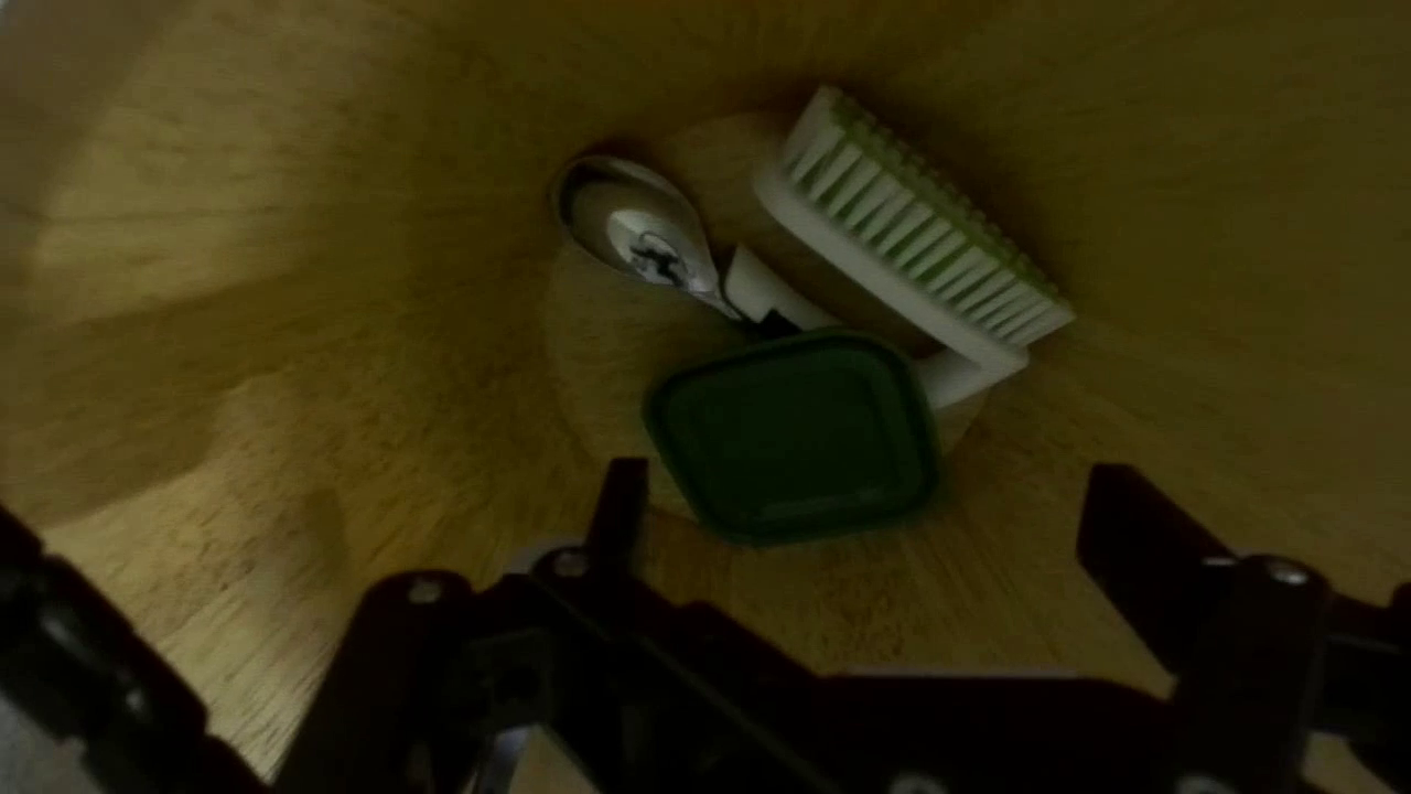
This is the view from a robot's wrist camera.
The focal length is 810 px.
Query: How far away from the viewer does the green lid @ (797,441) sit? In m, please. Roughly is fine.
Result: 0.27 m.
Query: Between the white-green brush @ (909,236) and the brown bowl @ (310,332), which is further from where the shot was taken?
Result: The white-green brush.
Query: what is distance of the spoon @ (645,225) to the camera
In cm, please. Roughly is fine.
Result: 24 cm.
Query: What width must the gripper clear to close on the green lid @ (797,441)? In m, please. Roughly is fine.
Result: 0.09 m.
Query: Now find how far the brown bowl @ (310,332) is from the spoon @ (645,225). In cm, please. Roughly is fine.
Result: 10 cm.
